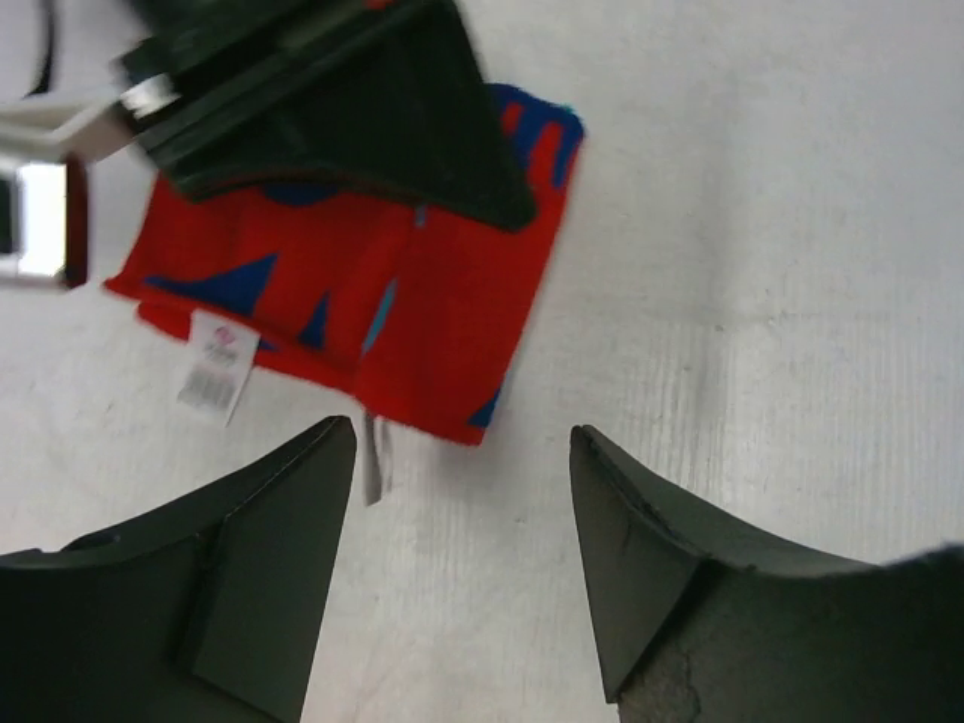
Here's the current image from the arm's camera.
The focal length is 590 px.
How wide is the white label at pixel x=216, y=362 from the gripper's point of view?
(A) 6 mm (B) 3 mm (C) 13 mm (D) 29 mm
D
